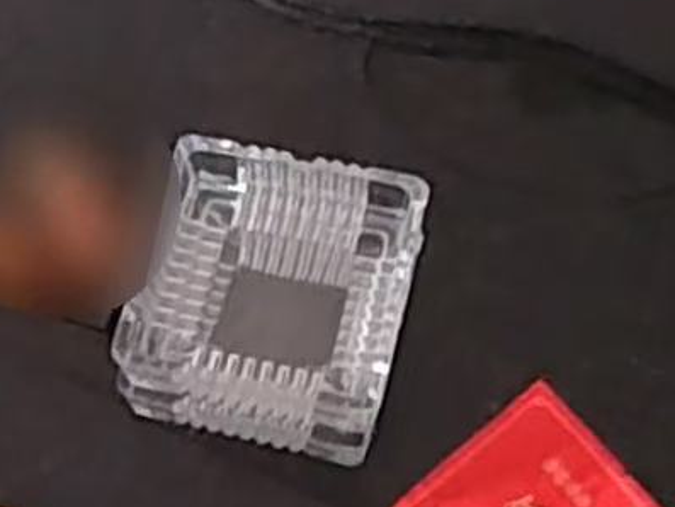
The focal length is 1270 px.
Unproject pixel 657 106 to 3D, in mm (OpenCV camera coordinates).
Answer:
(171, -78, 690)

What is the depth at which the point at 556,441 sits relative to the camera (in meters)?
0.370

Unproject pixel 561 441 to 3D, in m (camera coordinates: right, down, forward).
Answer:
(0.066, 0.055, 0.369)

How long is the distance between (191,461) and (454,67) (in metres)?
0.262

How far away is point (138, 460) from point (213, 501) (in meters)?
0.042

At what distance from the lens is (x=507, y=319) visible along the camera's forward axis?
25.04 inches

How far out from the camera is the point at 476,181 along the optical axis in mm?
674

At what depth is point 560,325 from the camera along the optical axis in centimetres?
63.4

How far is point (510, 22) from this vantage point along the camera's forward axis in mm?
711

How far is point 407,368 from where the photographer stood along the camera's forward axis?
0.621 m

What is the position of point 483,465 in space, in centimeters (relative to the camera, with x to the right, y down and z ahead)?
(4.3, 6.3, 37.3)

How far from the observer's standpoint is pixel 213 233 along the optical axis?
2.004 ft

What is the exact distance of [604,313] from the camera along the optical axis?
637 millimetres

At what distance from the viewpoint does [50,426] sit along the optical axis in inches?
24.13
